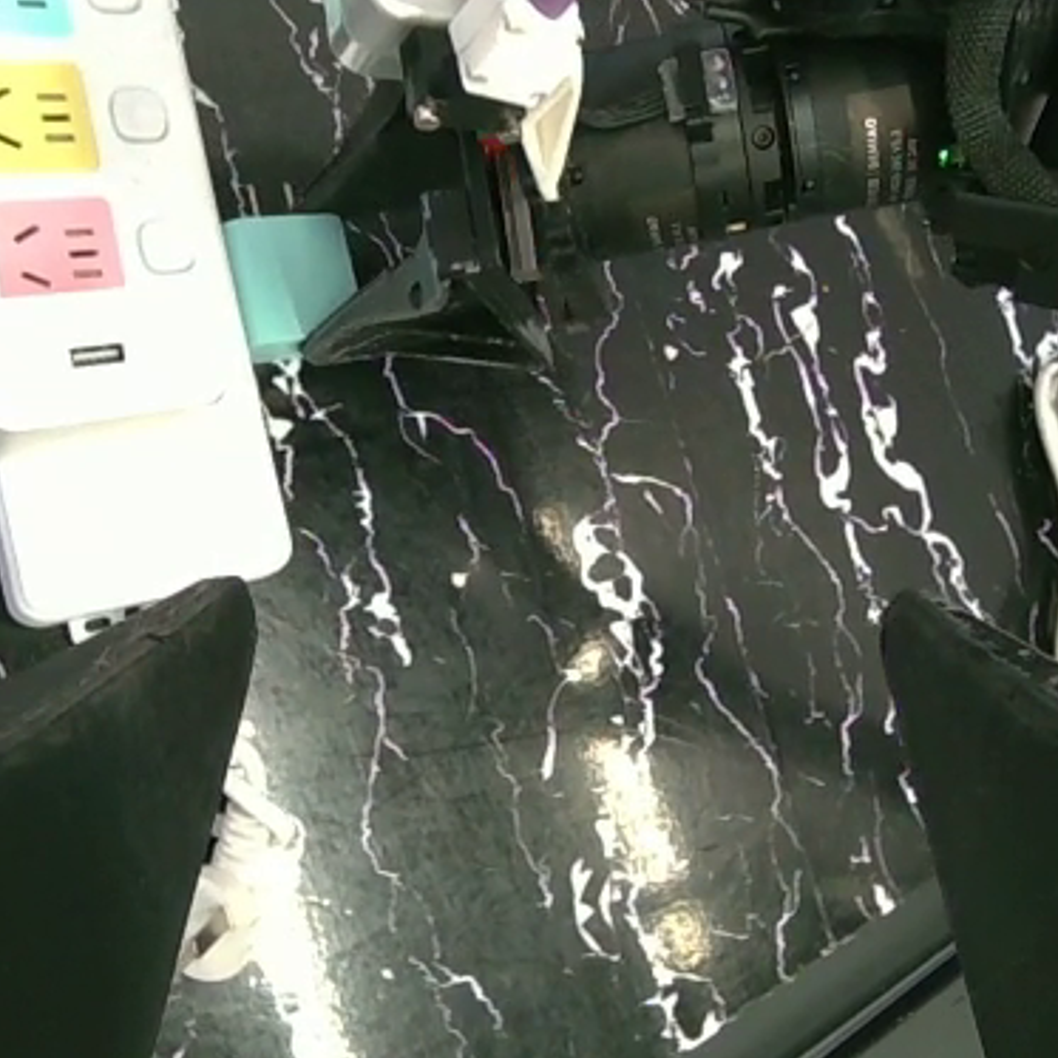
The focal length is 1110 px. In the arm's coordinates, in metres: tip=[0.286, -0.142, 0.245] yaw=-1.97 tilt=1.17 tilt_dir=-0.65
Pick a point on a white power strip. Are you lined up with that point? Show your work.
White power strip: at (109, 390)
Where the gripper would land if lowered straight down: (193, 682)
Offset right in the picture ~ -0.038 m
Offset up in the picture ~ 0.080 m
Picture right, in the arm's axes = (cos(yaw), sin(yaw)) = (cos(-1.97), sin(-1.97)) = (-0.389, -0.921)
Picture up, in the arm's axes = (-sin(yaw), cos(yaw)) = (0.921, -0.389)
Move = offset right * picture right + offset up * picture up = -0.038 * (-0.389, -0.921) + 0.080 * (0.921, -0.389) = (0.088, 0.004) m
New position = tip + move = (0.286, -0.142) + (0.088, 0.004) = (0.374, -0.138) m
Distance to move = sqrt(0.088**2 + 0.004**2) = 0.088 m
Lined up (within 0.02 m)? 0.088 >= 0.02, so no
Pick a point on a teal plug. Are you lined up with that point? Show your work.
Teal plug: at (290, 265)
Where the gripper would land if lowered straight down: (193, 682)
Offset right in the picture ~ 0.012 m
Offset up in the picture ~ 0.132 m
Picture right, in the arm's axes = (cos(yaw), sin(yaw)) = (cos(-1.97), sin(-1.97)) = (-0.389, -0.921)
Picture up, in the arm's axes = (-sin(yaw), cos(yaw)) = (0.921, -0.389)
Move = offset right * picture right + offset up * picture up = 0.012 * (-0.389, -0.921) + 0.132 * (0.921, -0.389) = (0.117, -0.062) m
New position = tip + move = (0.286, -0.142) + (0.117, -0.062) = (0.403, -0.204) m
Distance to move = sqrt(0.117**2 + (-0.062)**2) = 0.132 m
Lined up (within 0.02 m)? 0.132 >= 0.02, so no
